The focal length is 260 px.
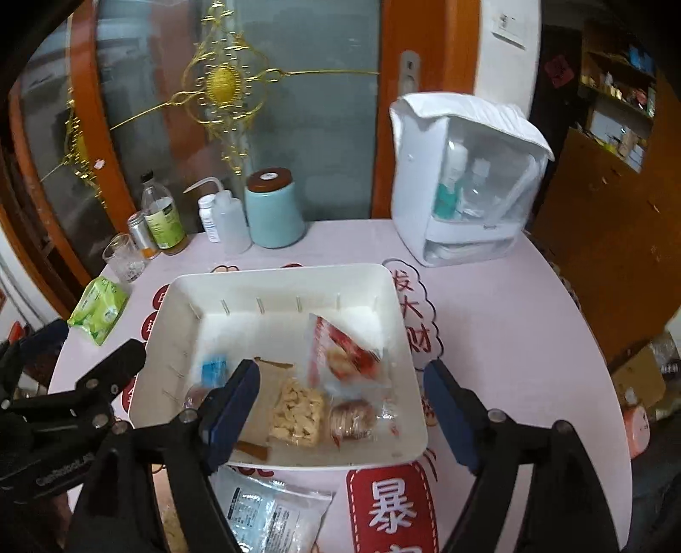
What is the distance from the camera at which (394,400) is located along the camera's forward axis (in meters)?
0.28

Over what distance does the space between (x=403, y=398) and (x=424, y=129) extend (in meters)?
0.34

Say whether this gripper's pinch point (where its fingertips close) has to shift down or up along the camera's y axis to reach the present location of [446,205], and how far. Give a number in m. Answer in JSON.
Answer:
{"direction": "up", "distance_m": 0.174}

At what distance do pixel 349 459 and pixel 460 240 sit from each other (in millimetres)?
359

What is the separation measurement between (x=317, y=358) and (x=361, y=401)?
0.236ft

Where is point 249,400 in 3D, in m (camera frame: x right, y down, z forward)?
(-0.038, 0.045, 0.097)

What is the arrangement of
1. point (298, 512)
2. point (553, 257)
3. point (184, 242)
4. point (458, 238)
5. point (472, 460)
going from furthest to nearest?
point (553, 257), point (184, 242), point (458, 238), point (298, 512), point (472, 460)

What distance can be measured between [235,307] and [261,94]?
1.274 ft

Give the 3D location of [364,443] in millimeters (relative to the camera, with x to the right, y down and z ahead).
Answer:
(27, 172, 261)

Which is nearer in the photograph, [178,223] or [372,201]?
[178,223]

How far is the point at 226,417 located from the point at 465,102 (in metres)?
0.43

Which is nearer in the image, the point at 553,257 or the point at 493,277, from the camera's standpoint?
the point at 493,277

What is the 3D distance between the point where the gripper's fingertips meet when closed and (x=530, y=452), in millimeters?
96

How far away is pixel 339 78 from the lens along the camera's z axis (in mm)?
355

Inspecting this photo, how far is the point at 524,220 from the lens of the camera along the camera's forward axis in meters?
0.40

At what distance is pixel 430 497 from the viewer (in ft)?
0.70

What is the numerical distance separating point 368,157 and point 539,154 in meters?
0.34

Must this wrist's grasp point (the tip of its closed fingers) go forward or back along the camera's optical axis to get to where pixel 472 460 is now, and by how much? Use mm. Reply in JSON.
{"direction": "back", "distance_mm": 67}

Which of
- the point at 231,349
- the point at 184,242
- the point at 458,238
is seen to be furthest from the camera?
the point at 184,242

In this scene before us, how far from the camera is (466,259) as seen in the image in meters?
0.45

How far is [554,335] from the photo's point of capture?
13.69 inches

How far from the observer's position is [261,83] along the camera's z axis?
13.45 inches

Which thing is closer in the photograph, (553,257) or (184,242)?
(184,242)

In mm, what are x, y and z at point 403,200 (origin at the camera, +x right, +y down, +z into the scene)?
(108, -161, 422)

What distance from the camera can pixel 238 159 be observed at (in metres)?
0.46

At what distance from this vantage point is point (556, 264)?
1.48 meters

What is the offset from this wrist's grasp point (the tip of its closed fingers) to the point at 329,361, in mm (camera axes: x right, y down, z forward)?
(-13, 33, 129)
